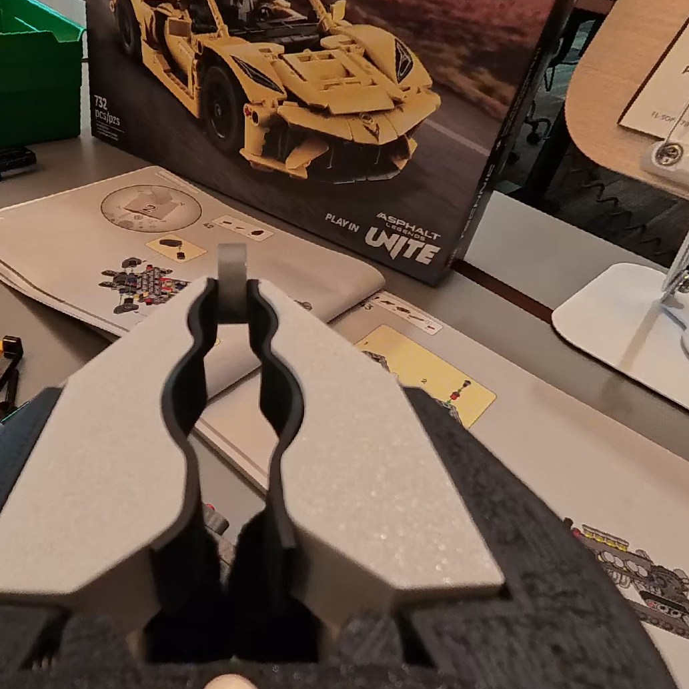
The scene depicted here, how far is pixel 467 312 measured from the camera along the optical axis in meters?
0.419

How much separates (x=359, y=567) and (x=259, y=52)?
42.0 cm

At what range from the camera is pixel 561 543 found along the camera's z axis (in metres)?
0.076

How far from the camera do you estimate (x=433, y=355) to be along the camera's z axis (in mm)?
362

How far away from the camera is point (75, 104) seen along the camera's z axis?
0.488 meters

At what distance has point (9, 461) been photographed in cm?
7.2

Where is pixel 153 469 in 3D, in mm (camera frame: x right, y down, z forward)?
(-28, 18, 76)

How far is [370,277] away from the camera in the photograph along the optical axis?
39.5 centimetres

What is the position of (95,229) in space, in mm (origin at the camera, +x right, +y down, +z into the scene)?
(-197, -92, 393)

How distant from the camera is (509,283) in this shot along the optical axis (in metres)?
0.461

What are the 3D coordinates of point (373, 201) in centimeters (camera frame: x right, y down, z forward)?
(1.7, -11.0, 41.7)

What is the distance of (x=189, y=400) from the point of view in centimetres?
10.0

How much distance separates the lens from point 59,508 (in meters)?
0.067
